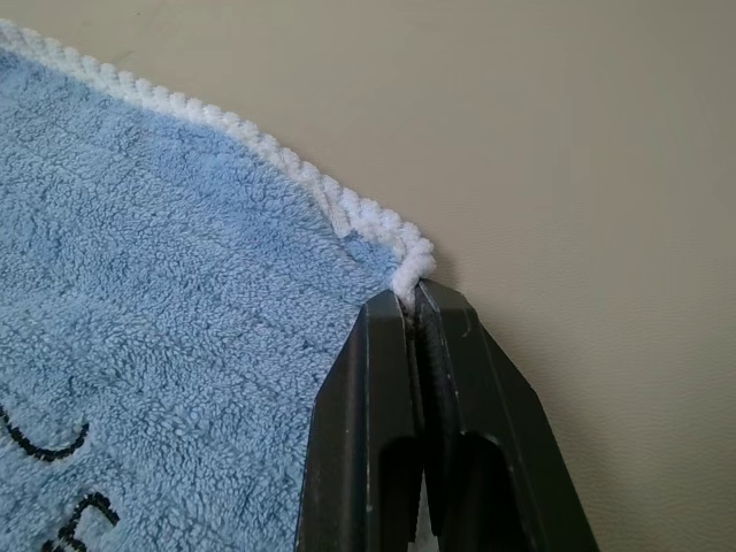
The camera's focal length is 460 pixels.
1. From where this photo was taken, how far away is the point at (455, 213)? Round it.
About 12 centimetres
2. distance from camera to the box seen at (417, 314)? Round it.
Not in frame
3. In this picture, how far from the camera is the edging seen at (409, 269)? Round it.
About 10 centimetres
